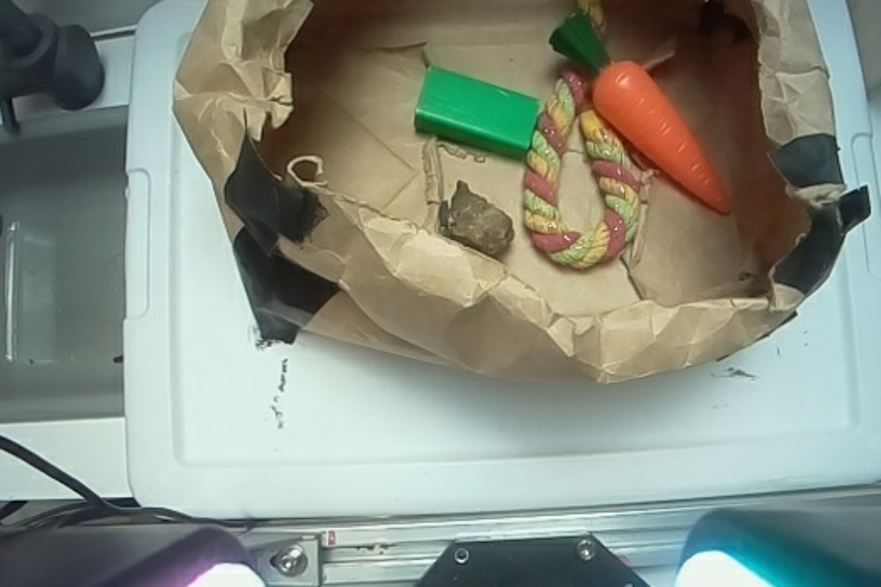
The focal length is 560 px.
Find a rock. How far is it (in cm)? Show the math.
Location: (479, 217)
Edge pixels: (444, 201), (507, 249)
Apparent span = √((507 - 444)² + (249 - 201)²) = 79 px
Real span ≈ 4.1 cm
Depth = focal length × real span / apparent span = 560 × 4.1 / 79 = 29.1 cm
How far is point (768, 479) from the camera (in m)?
0.277
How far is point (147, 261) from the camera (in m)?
0.292
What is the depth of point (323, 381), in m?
0.287
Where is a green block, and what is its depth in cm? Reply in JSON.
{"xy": [479, 109], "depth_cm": 28.3}
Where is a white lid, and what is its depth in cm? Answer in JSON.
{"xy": [496, 415], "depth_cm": 28.4}
